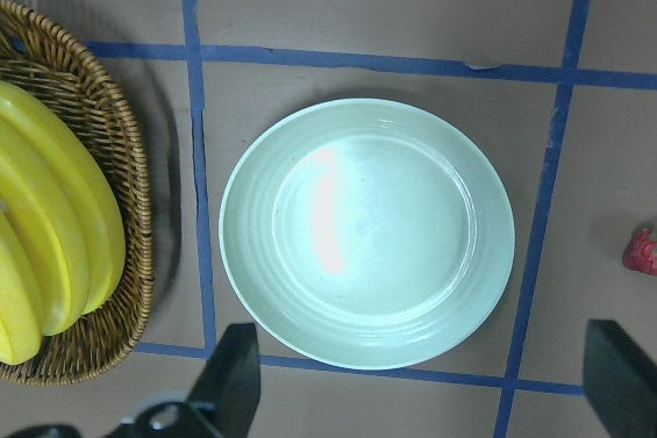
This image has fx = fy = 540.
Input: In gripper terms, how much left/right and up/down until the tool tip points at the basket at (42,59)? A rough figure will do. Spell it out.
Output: left two hundred thirty-four millimetres, up eighty-nine millimetres
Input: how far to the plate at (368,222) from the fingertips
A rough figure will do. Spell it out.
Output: two hundred nineteen millimetres
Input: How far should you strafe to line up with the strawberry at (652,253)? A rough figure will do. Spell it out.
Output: right one hundred fifty-eight millimetres
